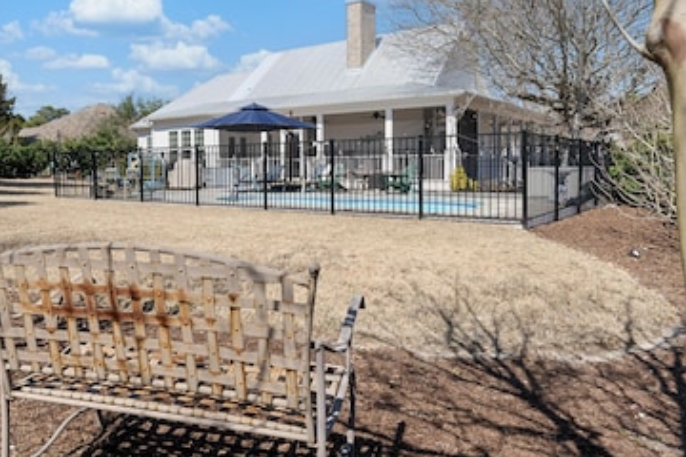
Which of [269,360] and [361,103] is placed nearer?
[269,360]

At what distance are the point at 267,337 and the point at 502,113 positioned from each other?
20.5m

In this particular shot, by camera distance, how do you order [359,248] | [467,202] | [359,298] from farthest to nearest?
[467,202] > [359,248] > [359,298]

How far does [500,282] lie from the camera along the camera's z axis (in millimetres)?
7047

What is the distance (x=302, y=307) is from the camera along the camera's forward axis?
231 cm

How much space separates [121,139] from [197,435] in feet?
128

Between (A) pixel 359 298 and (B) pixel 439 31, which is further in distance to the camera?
(B) pixel 439 31

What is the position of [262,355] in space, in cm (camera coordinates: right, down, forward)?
(-31, 47, 244)

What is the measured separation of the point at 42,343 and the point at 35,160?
40.0 metres

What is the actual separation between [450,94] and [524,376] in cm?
1528

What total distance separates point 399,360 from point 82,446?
2.32m

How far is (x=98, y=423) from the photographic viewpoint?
3.45 metres

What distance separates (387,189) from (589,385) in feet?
38.4

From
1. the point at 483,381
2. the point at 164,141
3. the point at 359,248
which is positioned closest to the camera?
the point at 483,381

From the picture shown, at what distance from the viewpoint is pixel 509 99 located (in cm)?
1940

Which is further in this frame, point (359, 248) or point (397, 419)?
point (359, 248)

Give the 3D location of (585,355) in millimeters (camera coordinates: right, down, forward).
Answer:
(1838, 950, 5210)

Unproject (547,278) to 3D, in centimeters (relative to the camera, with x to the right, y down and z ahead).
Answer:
(221, 53, 731)

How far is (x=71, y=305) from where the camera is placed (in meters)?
2.58

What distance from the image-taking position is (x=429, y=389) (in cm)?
425

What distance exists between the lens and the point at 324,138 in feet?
77.8

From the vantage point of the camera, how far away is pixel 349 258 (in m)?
8.09

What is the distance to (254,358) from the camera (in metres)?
2.45
